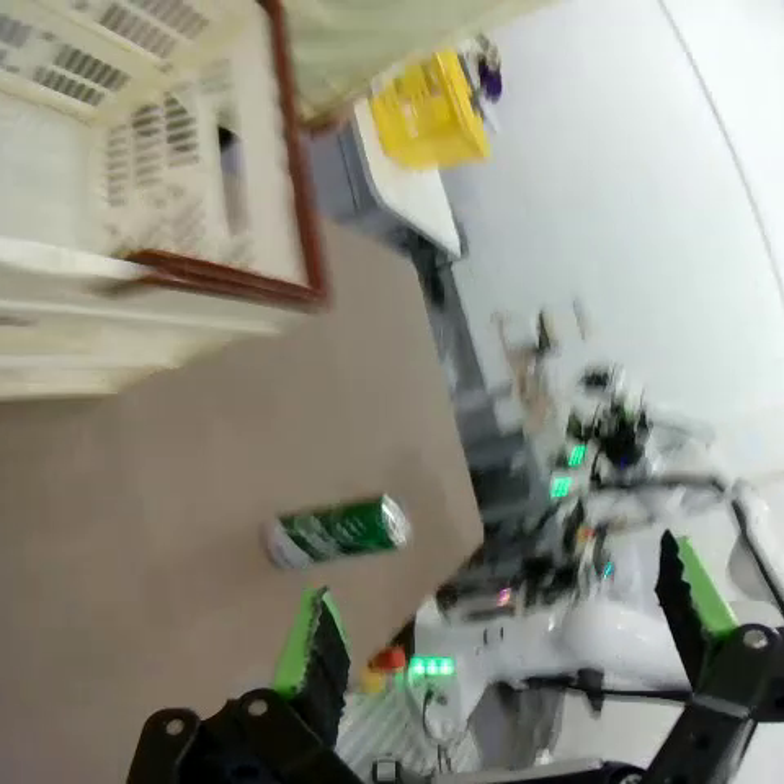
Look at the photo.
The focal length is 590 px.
0.034 m wide hole, the can @ 361,526 pass or not
(Y/N) N
Please estimate how far the can @ 361,526 lies from the basket @ 430,126. About 0.996 m
how far away is the basket @ 430,126 from the camera in this shot About 1.178 m
